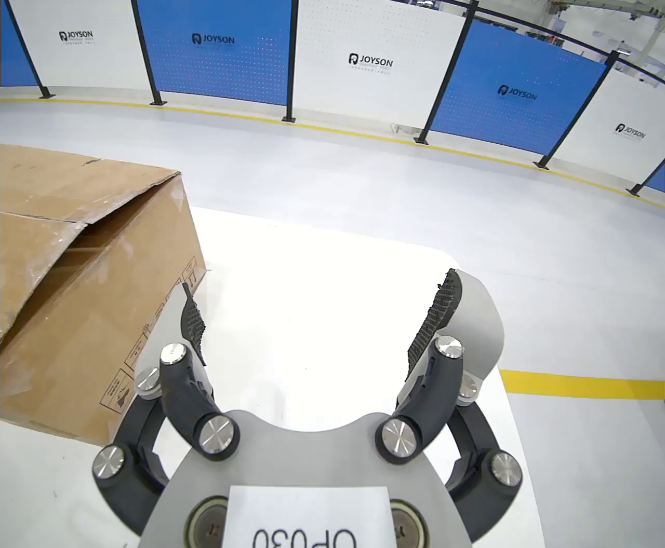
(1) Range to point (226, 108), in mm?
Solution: 2618 mm
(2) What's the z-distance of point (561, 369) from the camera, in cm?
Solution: 104.8 cm
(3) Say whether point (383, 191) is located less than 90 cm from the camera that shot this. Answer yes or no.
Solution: no
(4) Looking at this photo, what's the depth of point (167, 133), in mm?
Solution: 2064 mm
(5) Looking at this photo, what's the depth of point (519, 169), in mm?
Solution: 2546 mm
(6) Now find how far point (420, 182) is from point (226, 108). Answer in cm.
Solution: 215.9 cm
